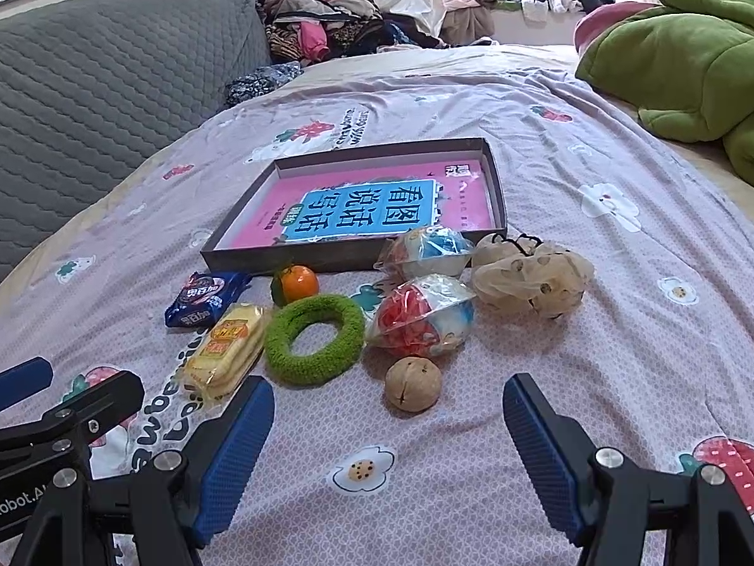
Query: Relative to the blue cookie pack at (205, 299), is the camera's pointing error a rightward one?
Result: yes
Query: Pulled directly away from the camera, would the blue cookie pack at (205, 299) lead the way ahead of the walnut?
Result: yes
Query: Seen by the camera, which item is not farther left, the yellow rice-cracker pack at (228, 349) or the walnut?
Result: the walnut
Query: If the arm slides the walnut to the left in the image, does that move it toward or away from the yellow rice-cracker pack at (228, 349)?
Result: toward
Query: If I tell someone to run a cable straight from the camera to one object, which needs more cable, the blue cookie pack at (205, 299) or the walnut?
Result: the blue cookie pack
